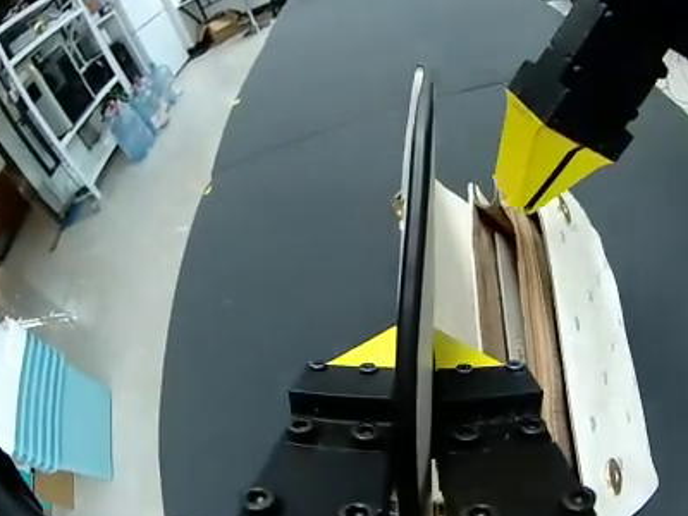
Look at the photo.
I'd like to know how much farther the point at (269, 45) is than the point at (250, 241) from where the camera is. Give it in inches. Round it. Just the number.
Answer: 18
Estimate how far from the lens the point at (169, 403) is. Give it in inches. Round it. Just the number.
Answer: 14
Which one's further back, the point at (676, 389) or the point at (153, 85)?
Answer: point at (153, 85)
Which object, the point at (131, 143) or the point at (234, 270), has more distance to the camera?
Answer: point at (131, 143)
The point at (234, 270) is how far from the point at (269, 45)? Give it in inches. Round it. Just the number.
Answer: 30
